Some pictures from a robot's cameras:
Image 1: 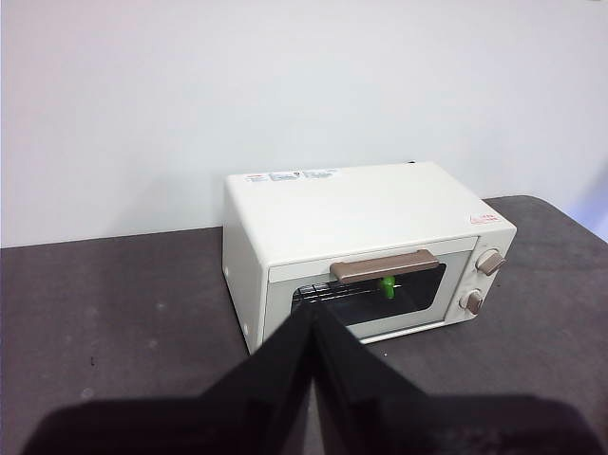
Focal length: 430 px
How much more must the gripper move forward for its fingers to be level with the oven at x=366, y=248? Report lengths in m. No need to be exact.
0.36 meters
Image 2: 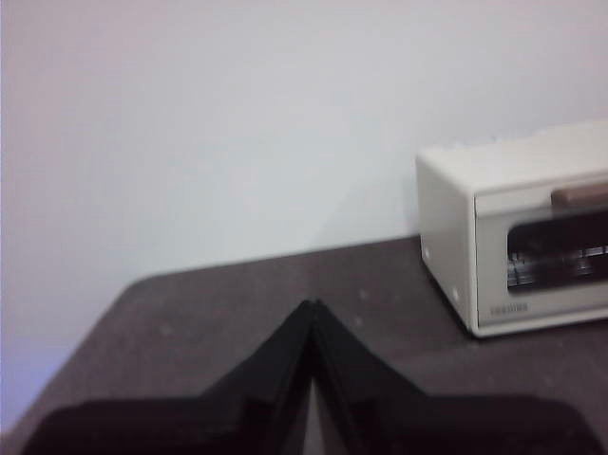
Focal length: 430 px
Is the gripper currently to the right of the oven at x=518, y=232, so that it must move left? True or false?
false
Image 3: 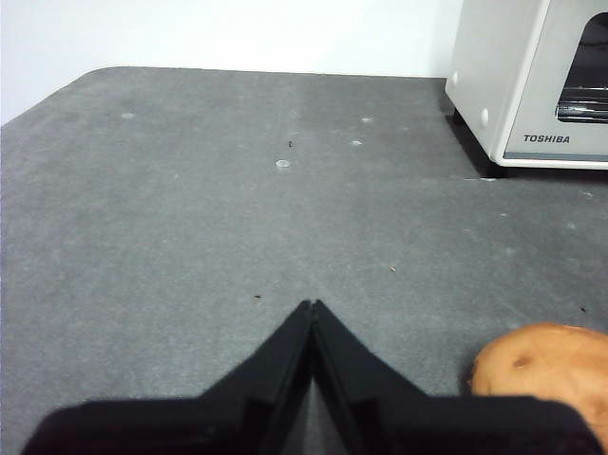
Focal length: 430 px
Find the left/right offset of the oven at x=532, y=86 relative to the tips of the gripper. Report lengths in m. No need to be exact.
0.18 meters to the right
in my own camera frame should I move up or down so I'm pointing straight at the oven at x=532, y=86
up
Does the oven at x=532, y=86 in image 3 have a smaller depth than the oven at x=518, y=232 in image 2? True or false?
true
